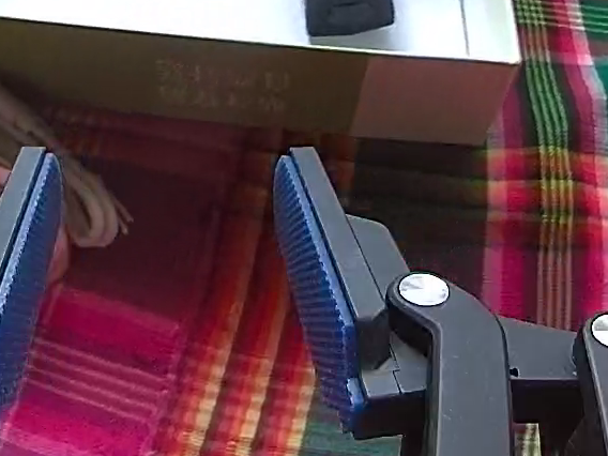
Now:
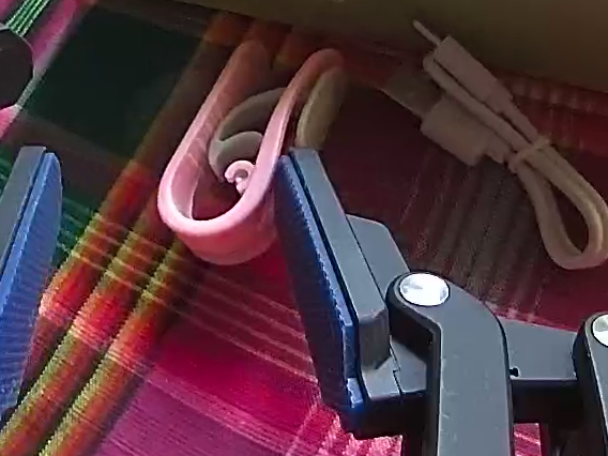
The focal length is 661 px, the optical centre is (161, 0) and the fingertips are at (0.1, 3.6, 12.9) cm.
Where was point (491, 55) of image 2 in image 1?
[36, 90]
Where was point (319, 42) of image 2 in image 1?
out of view
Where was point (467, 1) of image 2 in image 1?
[6, 51]
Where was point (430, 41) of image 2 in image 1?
out of view
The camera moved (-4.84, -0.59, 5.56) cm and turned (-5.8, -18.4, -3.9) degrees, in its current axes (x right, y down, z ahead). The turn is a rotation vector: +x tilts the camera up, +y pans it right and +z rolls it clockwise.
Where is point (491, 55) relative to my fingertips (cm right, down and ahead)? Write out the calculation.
Same point in image 1: (36, 90)
Lens distortion: too large to triangulate
Estimated depth ≈ 12.8 cm
Right of the camera ≈ 7.1 cm
Down from the camera ≈ 1.2 cm
From the fingertips = (right, down, depth) - fingertips = (7.1, 1.2, 12.8) - (0.1, 3.6, 12.9) = (7.0, -2.4, -0.1) cm
Is that point where the fingertips would close? no
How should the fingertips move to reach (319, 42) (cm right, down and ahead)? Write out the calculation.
Same point in image 1: out of view, so can't triangulate
Estimated depth ≈ 15.3 cm
Right of the camera = (x - centre x) * depth / focal length = (319 - 161) * 15.3 / 661 = 3.7 cm
Down from the camera = (y - centre y) * depth / focal length = (42 - 0) * 15.3 / 661 = 1.0 cm
From the fingertips = (right, down, depth) - fingertips = (3.7, 1.0, 15.3) - (0.1, 3.6, 12.9) = (3.6, -2.6, 2.4) cm
Is that point where the fingertips would close? no
